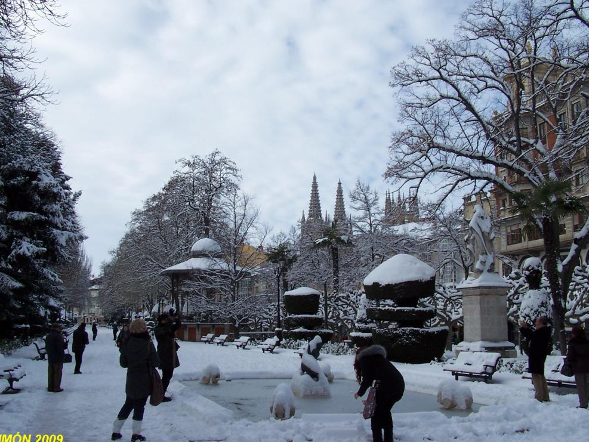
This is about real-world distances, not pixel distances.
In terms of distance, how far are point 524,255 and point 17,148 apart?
38.2 meters

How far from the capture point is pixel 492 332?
689 inches

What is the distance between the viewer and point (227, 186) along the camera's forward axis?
45.4 meters

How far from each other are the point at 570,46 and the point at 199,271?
2545 centimetres

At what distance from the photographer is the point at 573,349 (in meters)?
10.0

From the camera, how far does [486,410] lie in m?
9.16

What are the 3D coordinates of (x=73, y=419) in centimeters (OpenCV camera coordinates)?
(-350, 315, 906)

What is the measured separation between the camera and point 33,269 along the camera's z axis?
25.6 metres

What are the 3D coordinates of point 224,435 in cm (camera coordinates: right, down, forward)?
(-91, 280, 745)

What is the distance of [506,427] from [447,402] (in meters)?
2.33

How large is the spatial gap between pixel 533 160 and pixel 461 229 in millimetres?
19073

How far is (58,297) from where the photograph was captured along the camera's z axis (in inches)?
1478

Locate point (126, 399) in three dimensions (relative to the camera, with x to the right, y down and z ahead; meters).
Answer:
(-2.21, 2.36, 7.54)

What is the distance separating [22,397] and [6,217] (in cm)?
1631

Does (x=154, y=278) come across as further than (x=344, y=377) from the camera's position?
Yes

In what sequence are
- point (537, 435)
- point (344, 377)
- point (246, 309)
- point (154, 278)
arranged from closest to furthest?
point (537, 435) < point (344, 377) < point (246, 309) < point (154, 278)

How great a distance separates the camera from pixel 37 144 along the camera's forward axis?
28983mm

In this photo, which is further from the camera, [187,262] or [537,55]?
[187,262]

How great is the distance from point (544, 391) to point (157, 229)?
41171 mm

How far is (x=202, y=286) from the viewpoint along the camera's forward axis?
125ft

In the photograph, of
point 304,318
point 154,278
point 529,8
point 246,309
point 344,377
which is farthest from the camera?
point 154,278

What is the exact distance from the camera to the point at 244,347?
29.0 metres

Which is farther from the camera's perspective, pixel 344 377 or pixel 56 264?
pixel 56 264
